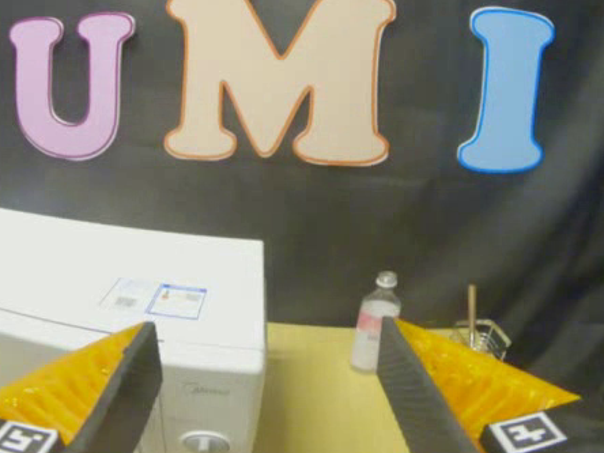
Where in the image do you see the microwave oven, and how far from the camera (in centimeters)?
(72, 299), 34.9 centimeters

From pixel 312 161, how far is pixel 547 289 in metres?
0.536

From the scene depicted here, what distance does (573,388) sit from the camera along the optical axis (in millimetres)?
800

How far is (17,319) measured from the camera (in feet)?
0.987

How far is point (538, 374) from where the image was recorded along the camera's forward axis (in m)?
0.837

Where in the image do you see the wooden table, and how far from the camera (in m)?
[331,448], 0.494 m

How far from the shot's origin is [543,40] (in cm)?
56.0

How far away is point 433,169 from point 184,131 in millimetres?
405

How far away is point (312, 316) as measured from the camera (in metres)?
0.783

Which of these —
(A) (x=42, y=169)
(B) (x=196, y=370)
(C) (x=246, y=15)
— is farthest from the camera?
(A) (x=42, y=169)

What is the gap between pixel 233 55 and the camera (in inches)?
23.78

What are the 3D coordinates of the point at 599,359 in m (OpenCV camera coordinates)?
(0.661, 0.375, 0.760)

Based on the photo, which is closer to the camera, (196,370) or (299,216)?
(196,370)

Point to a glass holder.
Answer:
(480,338)

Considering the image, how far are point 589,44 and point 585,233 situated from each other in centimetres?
38.3

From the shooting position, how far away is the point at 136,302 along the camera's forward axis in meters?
0.367

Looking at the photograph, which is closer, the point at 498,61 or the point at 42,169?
the point at 498,61

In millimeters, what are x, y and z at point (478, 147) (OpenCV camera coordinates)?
(284, -131, 644)

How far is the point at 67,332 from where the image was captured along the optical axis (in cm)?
30.4

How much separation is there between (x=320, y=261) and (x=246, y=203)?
0.168 m

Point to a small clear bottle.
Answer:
[374,321]
